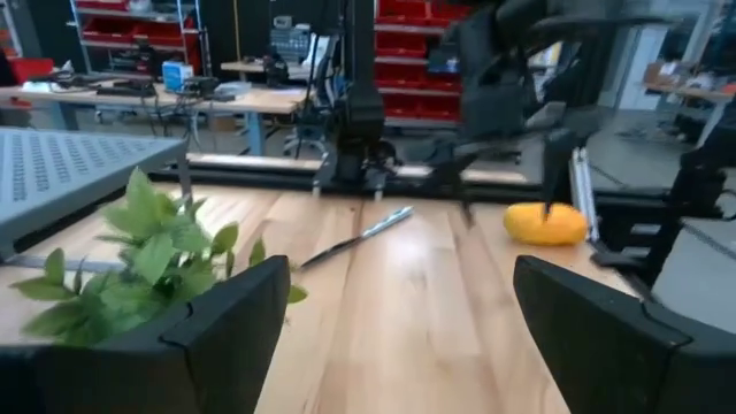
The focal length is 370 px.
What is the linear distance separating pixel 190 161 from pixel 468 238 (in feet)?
1.80

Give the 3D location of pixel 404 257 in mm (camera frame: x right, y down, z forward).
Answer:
(42, 58, 471)

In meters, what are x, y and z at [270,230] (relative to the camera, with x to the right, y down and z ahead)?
(-0.140, 0.027, 0.520)

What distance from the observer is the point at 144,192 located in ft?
0.55

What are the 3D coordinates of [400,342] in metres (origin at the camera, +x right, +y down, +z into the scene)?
(0.027, 0.118, 0.336)

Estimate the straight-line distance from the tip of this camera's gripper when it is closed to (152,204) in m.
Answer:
0.13

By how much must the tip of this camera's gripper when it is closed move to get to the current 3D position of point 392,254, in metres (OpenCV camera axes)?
(0.017, 0.037, 0.367)

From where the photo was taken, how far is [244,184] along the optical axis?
2.179 feet

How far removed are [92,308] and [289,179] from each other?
517mm

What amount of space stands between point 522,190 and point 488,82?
0.37m

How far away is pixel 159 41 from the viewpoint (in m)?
3.98

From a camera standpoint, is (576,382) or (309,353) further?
(309,353)

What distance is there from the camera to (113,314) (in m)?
0.16

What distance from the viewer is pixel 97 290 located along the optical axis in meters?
0.16

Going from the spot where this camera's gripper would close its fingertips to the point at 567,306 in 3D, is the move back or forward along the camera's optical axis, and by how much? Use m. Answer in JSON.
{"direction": "back", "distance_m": 0.027}

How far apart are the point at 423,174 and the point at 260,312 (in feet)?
2.13

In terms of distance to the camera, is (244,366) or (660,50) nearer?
(244,366)

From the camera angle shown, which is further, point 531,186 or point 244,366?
point 531,186

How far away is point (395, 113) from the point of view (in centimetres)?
405.4

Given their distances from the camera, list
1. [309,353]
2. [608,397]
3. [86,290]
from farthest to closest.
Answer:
[309,353] > [86,290] > [608,397]

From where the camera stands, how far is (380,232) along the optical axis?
1.731 feet

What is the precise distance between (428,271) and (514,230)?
0.15 m

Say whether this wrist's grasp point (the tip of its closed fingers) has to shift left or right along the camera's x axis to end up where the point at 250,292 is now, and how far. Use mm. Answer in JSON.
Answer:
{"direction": "left", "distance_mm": 36}

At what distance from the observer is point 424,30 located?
3.73 meters

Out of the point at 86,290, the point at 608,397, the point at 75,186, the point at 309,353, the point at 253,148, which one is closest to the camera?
the point at 608,397

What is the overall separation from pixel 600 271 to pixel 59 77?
275.6 centimetres

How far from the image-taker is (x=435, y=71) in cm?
386.0
